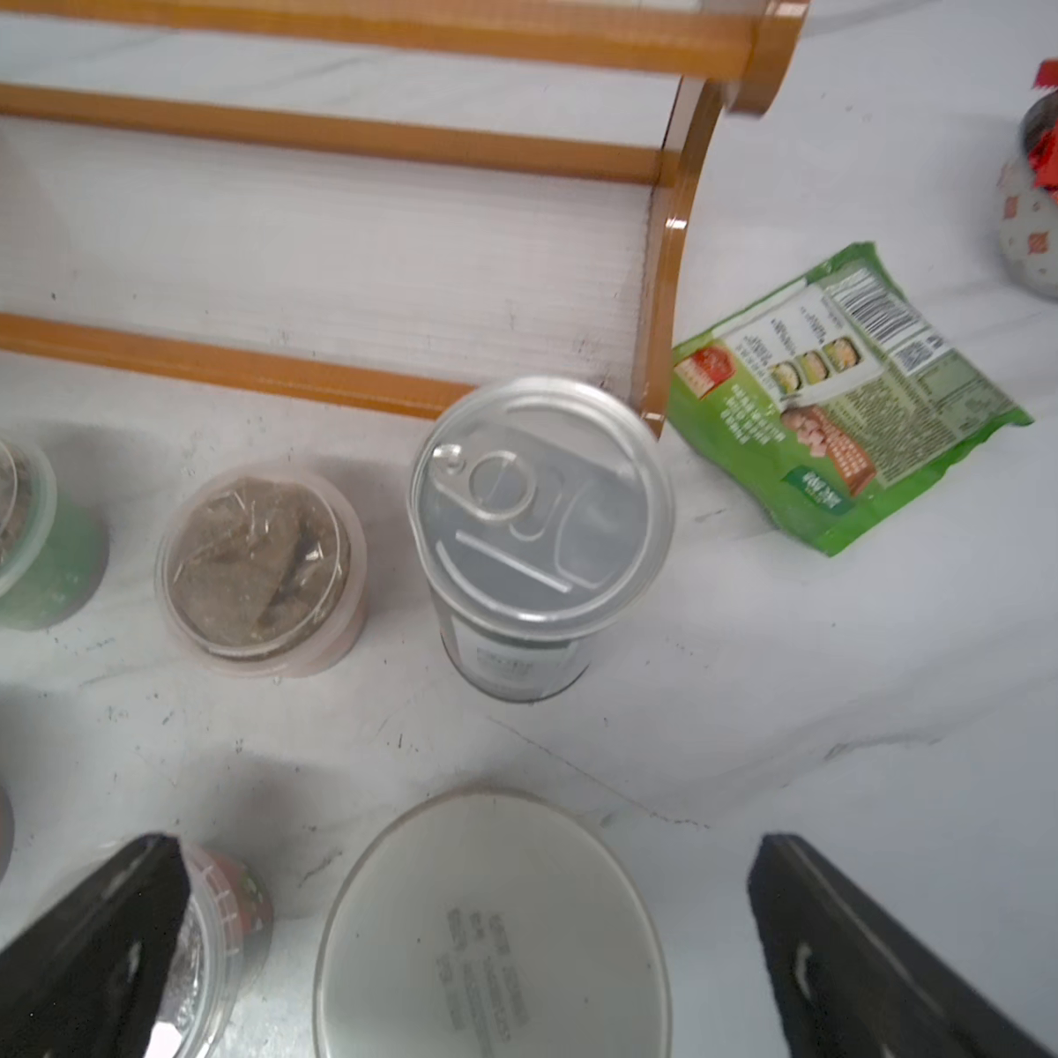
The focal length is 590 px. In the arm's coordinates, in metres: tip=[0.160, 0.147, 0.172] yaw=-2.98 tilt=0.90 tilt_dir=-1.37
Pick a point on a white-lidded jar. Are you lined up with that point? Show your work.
White-lidded jar: pixel (493, 934)
Going straight down, the gripper lands at: (484, 852)
Offset right in the image ≈ 0.002 m
Offset up in the image ≈ -0.015 m
Image right, in the arm's axes = (cos(yaw), sin(yaw)) = (cos(-2.98), sin(-2.98)) = (-0.987, -0.161)
Image up, in the arm's axes = (-sin(yaw), cos(yaw)) = (0.161, -0.987)
Move = offset right · image right + offset up · image up = 0.002 · (-0.987, -0.161) + (-0.015) · (0.161, -0.987) = (-0.004, 0.014) m
New position = tip + move = (0.160, 0.147) + (-0.004, 0.014) = (0.156, 0.161) m
Distance to move = √((-0.004)² + 0.014²) = 0.015 m
Lined up (within 0.02 m)? 0.015 < 0.02, so yes
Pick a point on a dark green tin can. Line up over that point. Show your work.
Dark green tin can: pixel (540, 512)
Going straight down, the gripper lands at: (484, 852)
Offset right in the image ≈ 0.015 m
Offset up in the image ≈ 0.079 m
Image right, in the arm's axes = (cos(yaw), sin(yaw)) = (cos(-2.98), sin(-2.98)) = (-0.987, -0.161)
Image up, in the arm's axes = (-sin(yaw), cos(yaw)) = (0.161, -0.987)
Move = offset right · image right + offset up · image up = 0.015 · (-0.987, -0.161) + 0.079 · (0.161, -0.987) = (-0.002, -0.080) m
New position = tip + move = (0.160, 0.147) + (-0.002, -0.080) = (0.158, 0.067) m
Distance to move = √((-0.002)² + (-0.080)²) = 0.080 m
Lined up before the move (within 0.02 m)? 0.080 ≥ 0.02, so no
